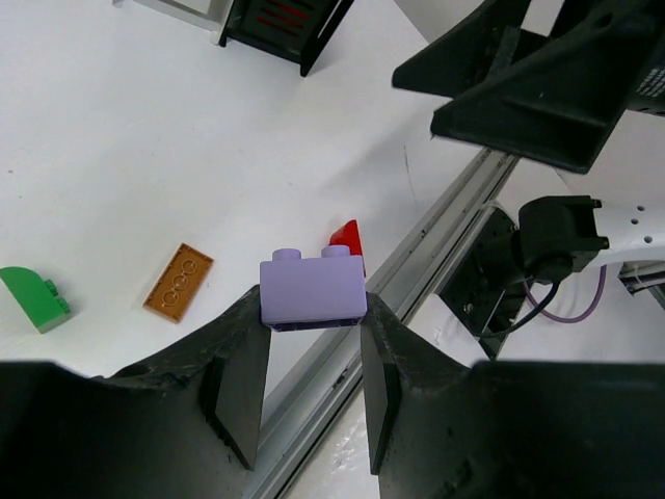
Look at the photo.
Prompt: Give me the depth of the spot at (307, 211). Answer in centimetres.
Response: 45 cm

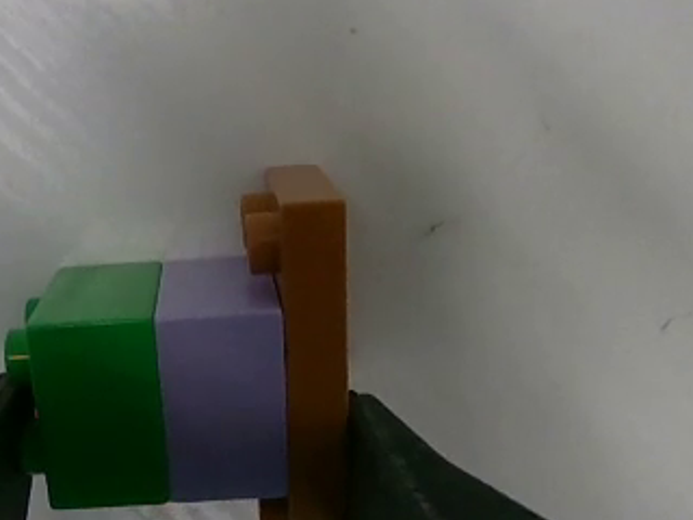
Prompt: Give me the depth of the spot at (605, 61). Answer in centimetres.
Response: 16 cm

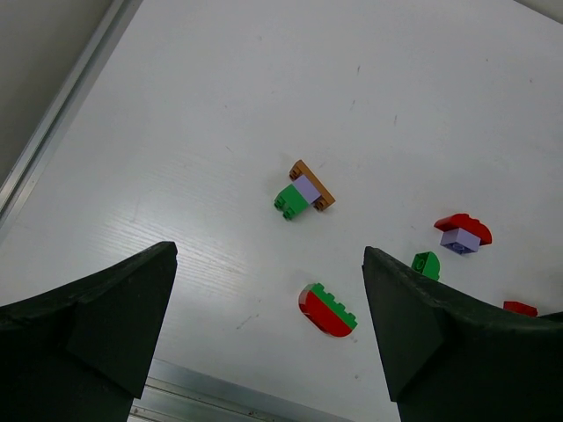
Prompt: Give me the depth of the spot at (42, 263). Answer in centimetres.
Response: 35 cm

